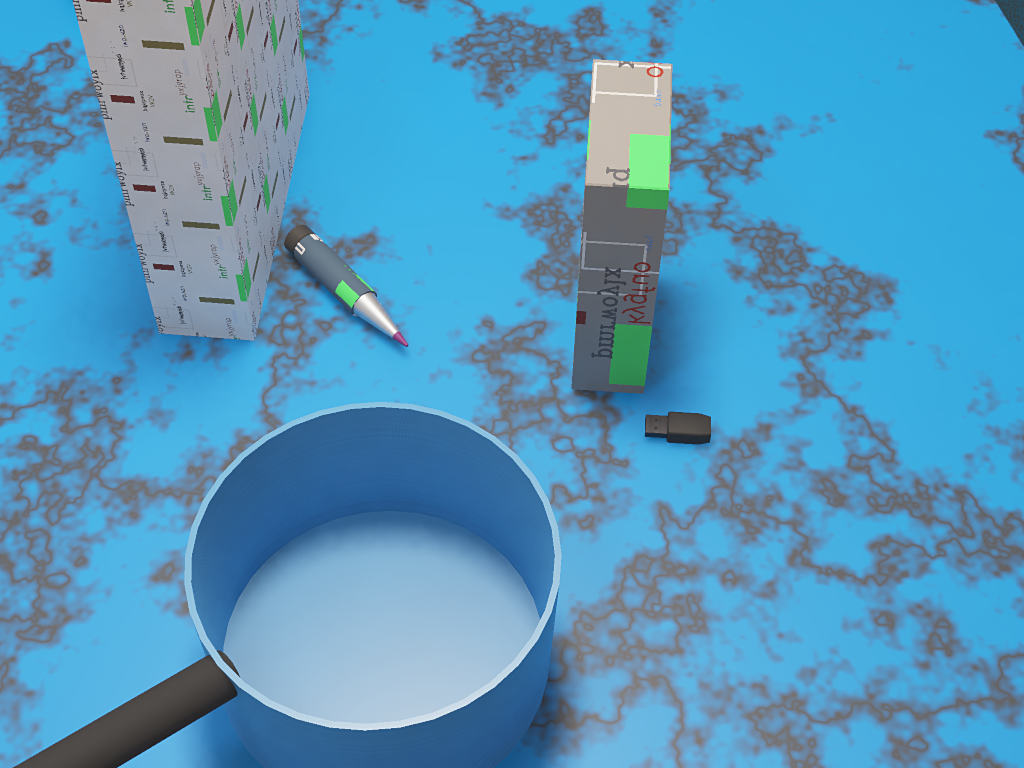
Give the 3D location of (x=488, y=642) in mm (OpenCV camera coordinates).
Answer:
(-12, 129, 835)

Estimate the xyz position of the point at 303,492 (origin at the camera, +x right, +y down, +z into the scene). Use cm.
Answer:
(-10.5, 5.5, 84.4)

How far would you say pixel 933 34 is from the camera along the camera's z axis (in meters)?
1.10

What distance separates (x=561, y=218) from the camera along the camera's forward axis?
1005mm

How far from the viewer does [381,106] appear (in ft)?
3.47

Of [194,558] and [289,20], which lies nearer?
[194,558]

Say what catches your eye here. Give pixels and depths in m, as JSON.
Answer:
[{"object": "marker", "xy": [340, 280], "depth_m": 0.952}, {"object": "plug", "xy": [679, 427], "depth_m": 0.904}]

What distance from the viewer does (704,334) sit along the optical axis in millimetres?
955

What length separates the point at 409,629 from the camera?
838mm

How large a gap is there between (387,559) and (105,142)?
0.35 metres

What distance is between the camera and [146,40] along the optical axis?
2.520ft

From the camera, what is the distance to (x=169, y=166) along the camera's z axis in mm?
836

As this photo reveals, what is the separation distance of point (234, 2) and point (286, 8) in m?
0.14

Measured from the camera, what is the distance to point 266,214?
954mm

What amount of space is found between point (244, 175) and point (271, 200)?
0.259ft

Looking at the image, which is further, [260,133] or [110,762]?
[260,133]

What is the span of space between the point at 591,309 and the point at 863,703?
0.24 metres

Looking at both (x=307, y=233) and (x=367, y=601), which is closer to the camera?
(x=367, y=601)
